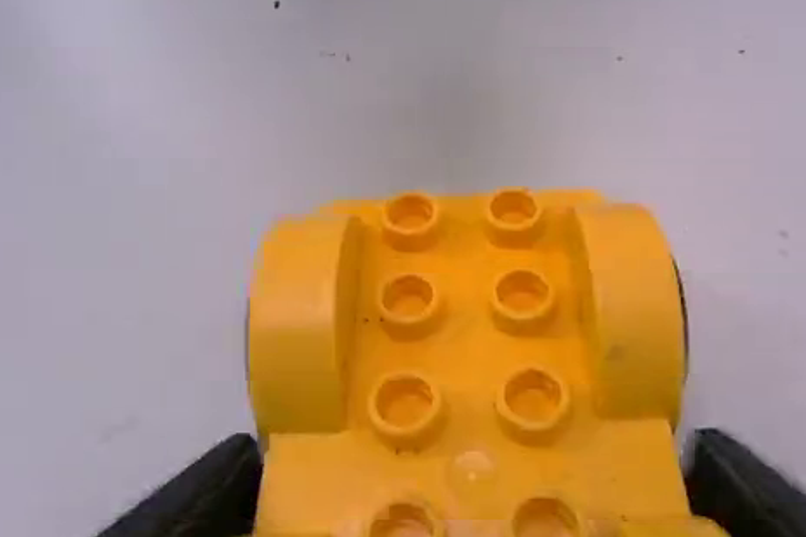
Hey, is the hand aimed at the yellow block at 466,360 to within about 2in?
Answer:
Yes.
